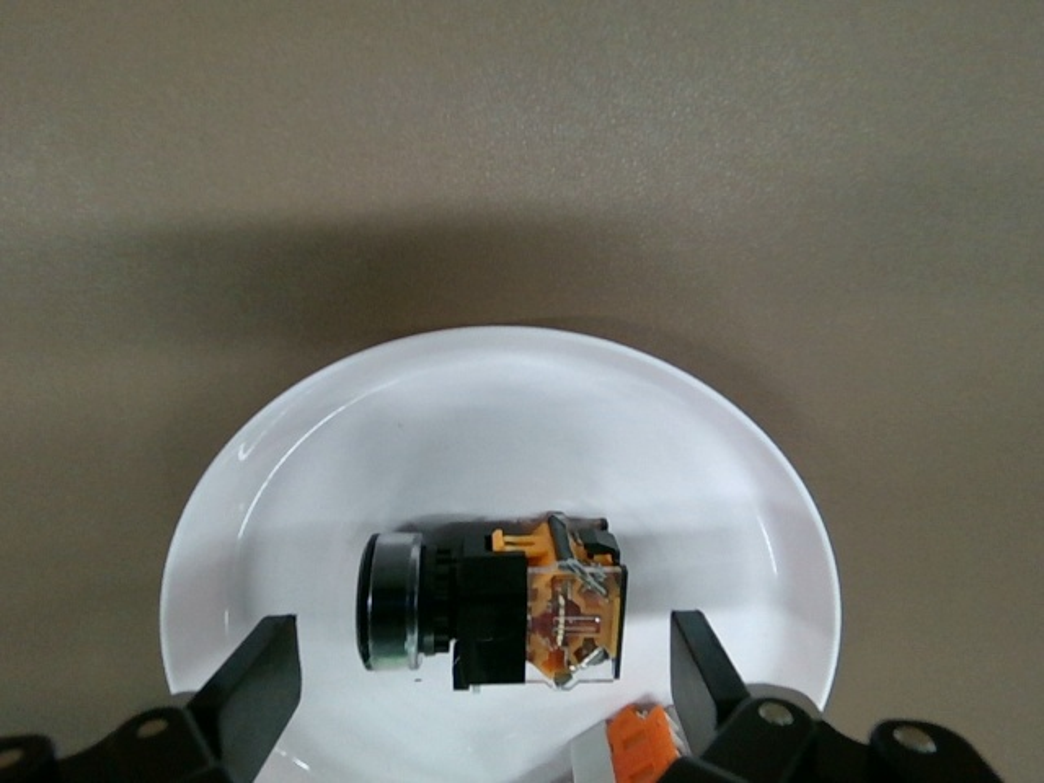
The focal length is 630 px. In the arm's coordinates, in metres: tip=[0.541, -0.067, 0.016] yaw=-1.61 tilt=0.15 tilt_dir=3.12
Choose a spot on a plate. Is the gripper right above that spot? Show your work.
Plate: pixel (486, 423)
Where the gripper would land: (484, 623)
Offset right in the image ≈ 0.001 m
Offset up in the image ≈ 0.049 m
Image right, in the arm's axes = (cos(yaw), sin(yaw)) = (cos(-1.61), sin(-1.61)) = (-0.039, -0.999)
Image up, in the arm's axes = (-sin(yaw), cos(yaw)) = (0.999, -0.039)
Move = offset right * image right + offset up * image up = 0.001 * (-0.039, -0.999) + 0.049 * (0.999, -0.039) = (0.049, -0.003) m
New position = tip + move = (0.541, -0.067) + (0.049, -0.003) = (0.590, -0.070) m
Distance to move = sqrt(0.049^2 + (-0.003)^2) = 0.049 m
Lined up (within 0.02 m)? 0.049 >= 0.02, so no
